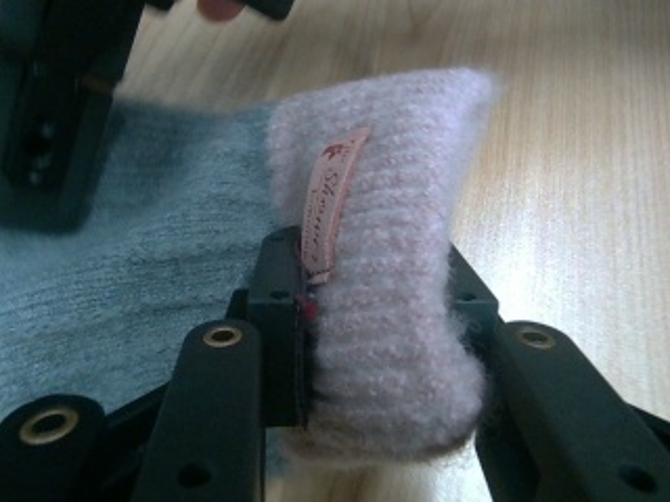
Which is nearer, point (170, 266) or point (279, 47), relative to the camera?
point (170, 266)

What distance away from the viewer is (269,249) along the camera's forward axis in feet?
0.319

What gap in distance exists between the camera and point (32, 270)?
112 mm

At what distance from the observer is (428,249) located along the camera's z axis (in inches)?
3.28

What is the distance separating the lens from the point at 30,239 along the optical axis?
11.8cm

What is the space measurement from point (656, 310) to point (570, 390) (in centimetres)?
9.1

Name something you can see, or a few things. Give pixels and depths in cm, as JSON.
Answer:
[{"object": "small woven label", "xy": [333, 210], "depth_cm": 9.2}]

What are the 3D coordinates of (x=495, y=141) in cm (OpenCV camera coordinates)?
(5.4, -3.7, 15.7)

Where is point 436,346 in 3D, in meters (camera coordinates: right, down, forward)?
(0.016, 0.016, 0.075)

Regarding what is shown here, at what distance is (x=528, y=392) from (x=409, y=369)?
1.9 cm

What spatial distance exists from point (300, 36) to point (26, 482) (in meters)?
0.171

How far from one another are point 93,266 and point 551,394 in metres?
0.103

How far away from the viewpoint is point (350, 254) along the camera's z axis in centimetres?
8.8

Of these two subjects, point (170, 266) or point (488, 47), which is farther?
point (488, 47)

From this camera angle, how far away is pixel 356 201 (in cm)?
9.1

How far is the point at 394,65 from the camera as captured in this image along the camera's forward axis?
0.171 metres

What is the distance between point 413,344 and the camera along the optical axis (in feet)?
0.248

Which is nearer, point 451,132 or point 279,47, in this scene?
point 451,132
